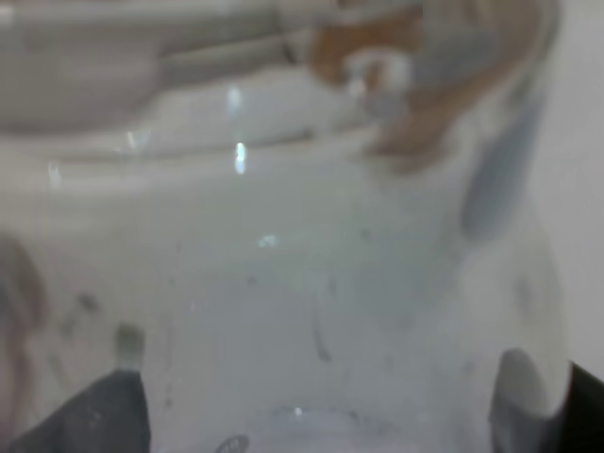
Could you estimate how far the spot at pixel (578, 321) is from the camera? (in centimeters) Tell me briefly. Along the camera's viewing axis, the spot at pixel (578, 321) is 15.1 cm out.
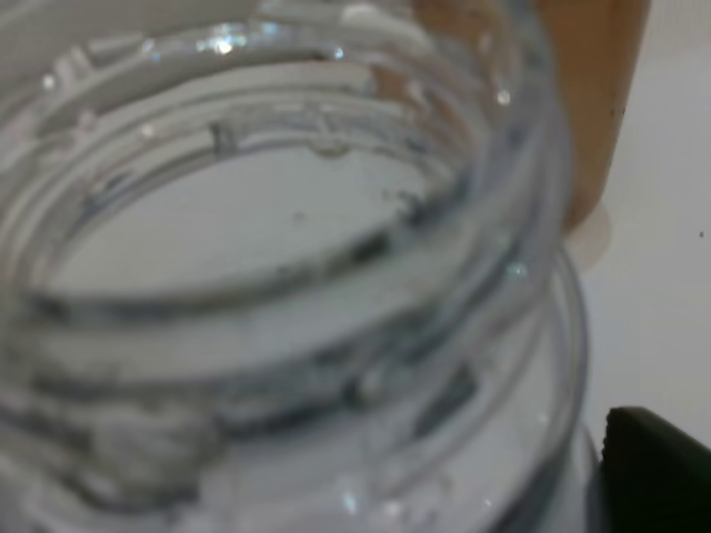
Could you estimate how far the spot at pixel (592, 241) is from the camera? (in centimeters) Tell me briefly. Along the camera's viewing axis, the spot at pixel (592, 241) is 21.8 cm out.
